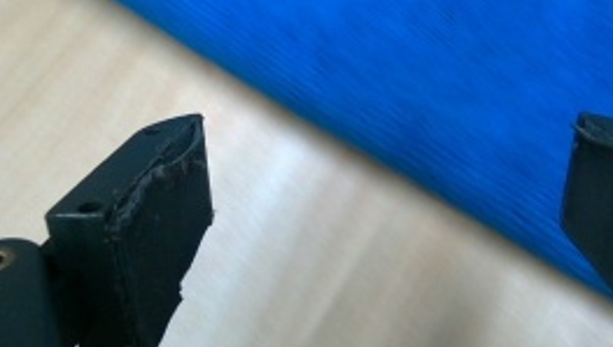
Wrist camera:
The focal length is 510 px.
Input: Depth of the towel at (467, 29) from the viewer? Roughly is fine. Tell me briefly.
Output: I'd estimate 166 mm.
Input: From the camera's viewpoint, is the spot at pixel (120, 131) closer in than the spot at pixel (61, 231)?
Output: nope
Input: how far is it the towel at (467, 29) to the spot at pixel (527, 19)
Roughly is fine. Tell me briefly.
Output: That's roughly 21 mm.
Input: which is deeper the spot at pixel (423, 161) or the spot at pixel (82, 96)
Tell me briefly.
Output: The spot at pixel (82, 96) is more distant.
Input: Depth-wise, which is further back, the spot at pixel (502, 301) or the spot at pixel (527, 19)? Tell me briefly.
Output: It's the spot at pixel (527, 19).
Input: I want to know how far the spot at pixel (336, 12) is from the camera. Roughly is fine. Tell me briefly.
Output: I'd say 173 mm.
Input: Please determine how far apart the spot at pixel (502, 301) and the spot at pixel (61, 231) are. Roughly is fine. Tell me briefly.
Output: About 108 mm, straight-line.
